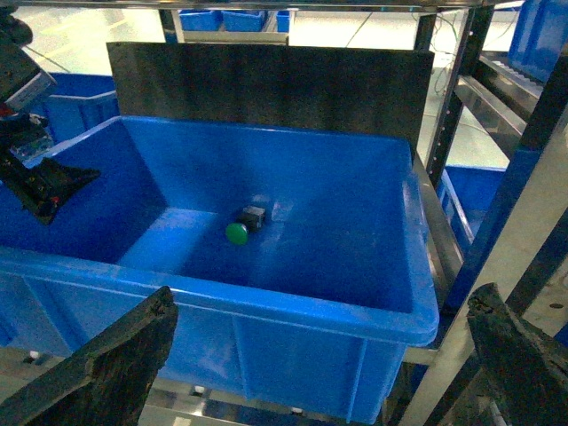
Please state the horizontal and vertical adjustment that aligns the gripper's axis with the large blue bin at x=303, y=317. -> left by 0.1 centimetres, down by 10.9 centimetres
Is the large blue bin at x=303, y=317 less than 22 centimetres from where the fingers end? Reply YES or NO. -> YES
